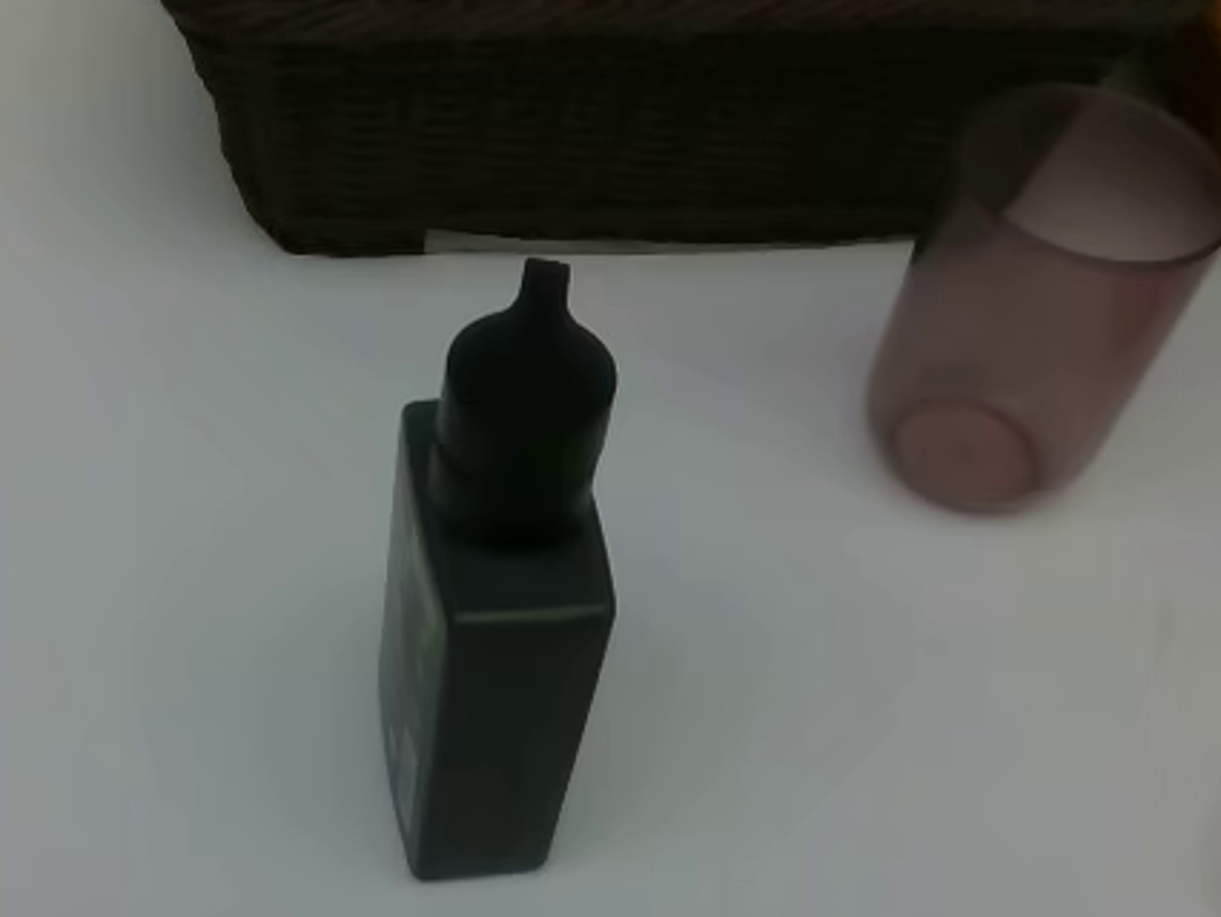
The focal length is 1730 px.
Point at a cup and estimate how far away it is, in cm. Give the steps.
Pixel: (1050, 296)
Endpoints: (927, 232), (1146, 368)
Apparent size = sqrt((1146 - 927)**2 + (368 - 232)**2) = 258 px
True size ~ 6.5 cm
Distance from the camera = focal length * true size / apparent size = 1730 * 6.5 / 258 = 43.6 cm
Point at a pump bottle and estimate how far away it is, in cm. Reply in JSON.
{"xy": [497, 643], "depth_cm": 33.3}
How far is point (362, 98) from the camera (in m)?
0.482
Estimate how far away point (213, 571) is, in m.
0.467
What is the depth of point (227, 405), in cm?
50.4
